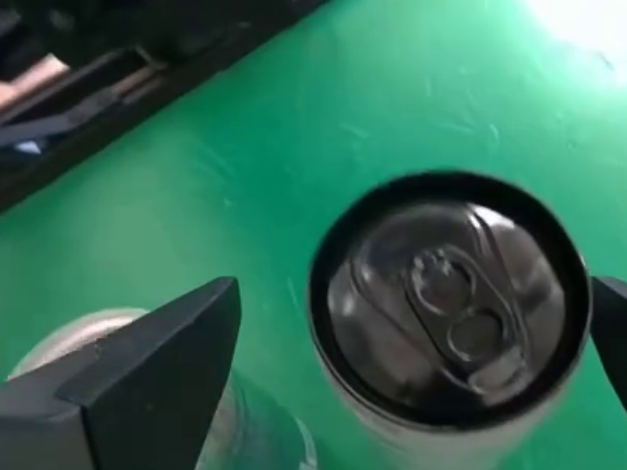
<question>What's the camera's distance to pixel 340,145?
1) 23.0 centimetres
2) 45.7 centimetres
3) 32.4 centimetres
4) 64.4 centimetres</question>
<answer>3</answer>
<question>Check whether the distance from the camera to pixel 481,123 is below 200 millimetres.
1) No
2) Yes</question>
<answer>1</answer>
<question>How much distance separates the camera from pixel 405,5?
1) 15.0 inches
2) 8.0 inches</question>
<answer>1</answer>
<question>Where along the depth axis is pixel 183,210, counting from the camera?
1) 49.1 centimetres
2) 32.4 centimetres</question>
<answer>2</answer>
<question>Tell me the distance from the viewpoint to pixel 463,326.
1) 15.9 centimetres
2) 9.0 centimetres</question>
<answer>2</answer>
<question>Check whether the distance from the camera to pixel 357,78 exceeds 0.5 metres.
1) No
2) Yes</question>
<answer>1</answer>
